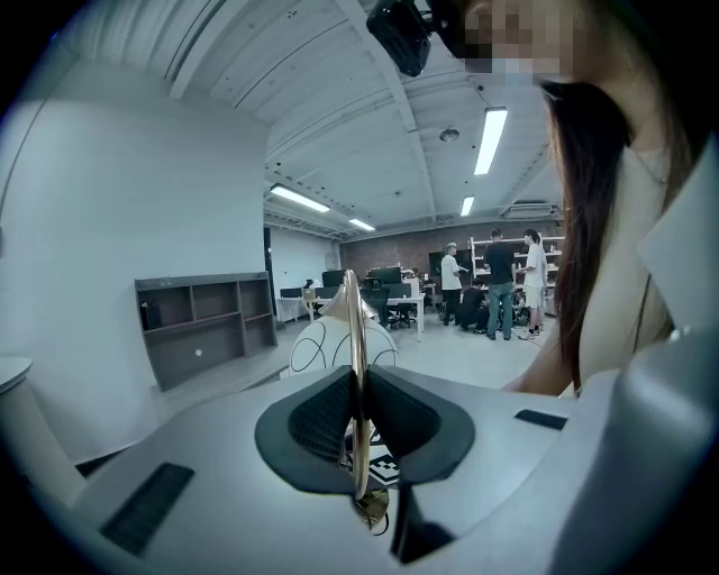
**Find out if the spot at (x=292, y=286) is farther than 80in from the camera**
yes

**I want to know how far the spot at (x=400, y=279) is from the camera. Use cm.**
270.5cm

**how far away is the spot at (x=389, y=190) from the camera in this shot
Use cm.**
301.7cm

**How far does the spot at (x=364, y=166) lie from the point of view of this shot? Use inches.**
88.3in

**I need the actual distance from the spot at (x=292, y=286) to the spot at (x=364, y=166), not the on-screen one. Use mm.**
3402mm

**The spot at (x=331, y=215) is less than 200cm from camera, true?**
no

